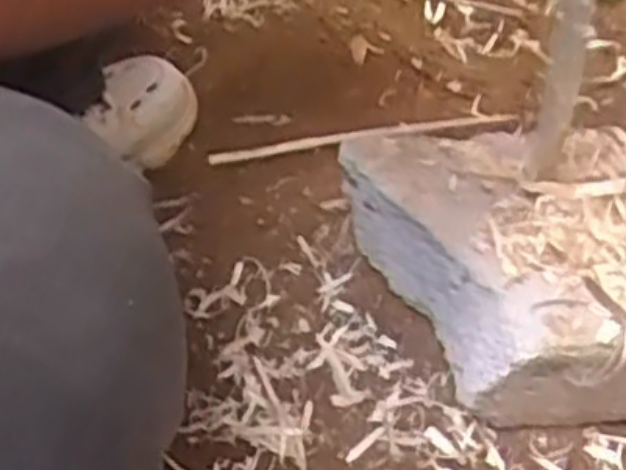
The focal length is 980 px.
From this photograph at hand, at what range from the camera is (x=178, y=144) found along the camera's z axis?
0.837 metres

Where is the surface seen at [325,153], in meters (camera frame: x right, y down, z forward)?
(0.010, -0.065, 0.787)

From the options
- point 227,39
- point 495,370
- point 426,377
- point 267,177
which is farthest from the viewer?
point 227,39

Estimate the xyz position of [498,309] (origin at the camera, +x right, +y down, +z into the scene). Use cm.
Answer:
(10.8, 4.3, 57.0)

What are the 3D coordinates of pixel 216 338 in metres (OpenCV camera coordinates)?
(-0.070, 0.074, 0.711)

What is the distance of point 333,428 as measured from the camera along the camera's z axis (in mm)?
638

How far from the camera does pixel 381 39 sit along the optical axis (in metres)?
0.926

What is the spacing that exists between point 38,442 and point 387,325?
0.443 m

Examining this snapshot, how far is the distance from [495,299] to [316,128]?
0.917 ft

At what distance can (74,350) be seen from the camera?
23.9cm

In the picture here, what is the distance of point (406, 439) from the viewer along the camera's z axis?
607mm

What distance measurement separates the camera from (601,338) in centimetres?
54.2

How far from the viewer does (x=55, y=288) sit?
9.26 inches

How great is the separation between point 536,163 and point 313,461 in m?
0.240

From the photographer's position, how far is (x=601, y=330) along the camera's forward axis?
54.4cm

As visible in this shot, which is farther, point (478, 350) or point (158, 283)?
point (478, 350)

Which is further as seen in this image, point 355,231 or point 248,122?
point 248,122

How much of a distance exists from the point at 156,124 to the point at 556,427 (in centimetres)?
41.6

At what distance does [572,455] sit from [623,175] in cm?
17.9

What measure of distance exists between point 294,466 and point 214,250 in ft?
0.661

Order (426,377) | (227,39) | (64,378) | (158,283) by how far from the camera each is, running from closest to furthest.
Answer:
(64,378), (158,283), (426,377), (227,39)

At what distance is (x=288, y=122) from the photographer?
0.823 meters

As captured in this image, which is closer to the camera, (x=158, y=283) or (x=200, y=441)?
(x=158, y=283)
